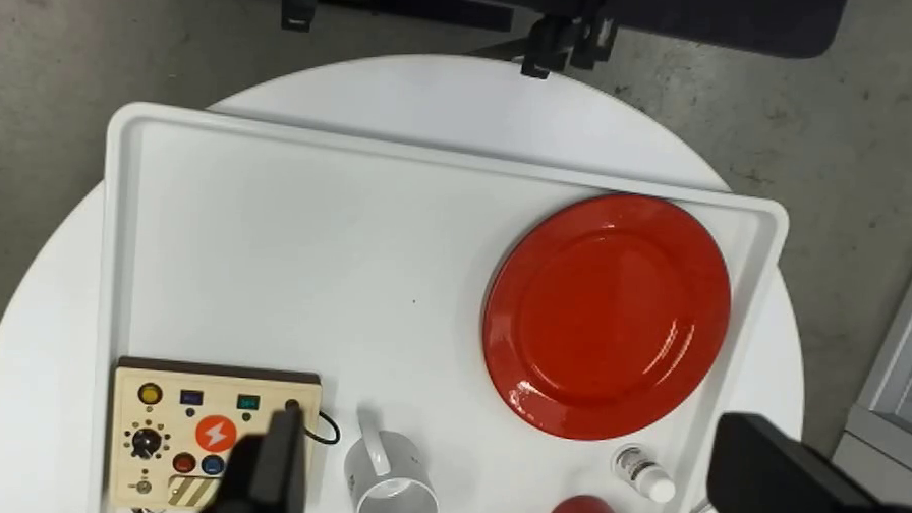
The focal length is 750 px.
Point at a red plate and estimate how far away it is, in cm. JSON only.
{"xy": [605, 321], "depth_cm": 76.8}
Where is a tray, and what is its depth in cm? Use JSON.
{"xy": [306, 244], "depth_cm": 71.6}
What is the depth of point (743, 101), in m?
1.595
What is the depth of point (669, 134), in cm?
71.9
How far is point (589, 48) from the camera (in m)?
0.518
